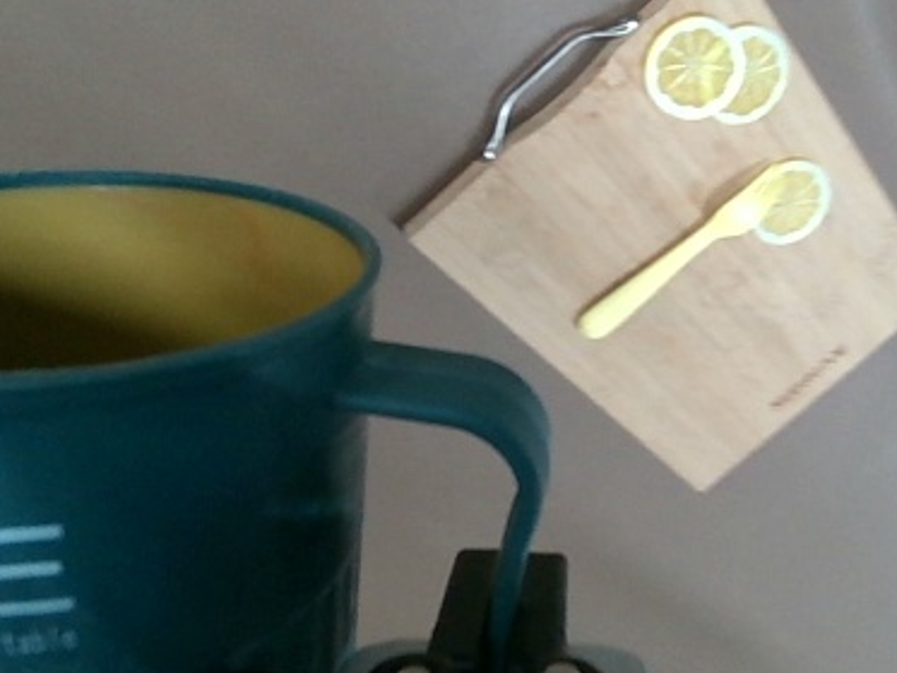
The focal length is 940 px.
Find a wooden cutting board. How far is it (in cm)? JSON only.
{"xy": [600, 181], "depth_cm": 54.7}
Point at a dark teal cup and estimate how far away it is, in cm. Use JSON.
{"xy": [87, 390], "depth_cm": 8.7}
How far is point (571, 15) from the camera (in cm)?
50.9
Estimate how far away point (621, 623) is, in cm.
79.2
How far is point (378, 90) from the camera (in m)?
0.495
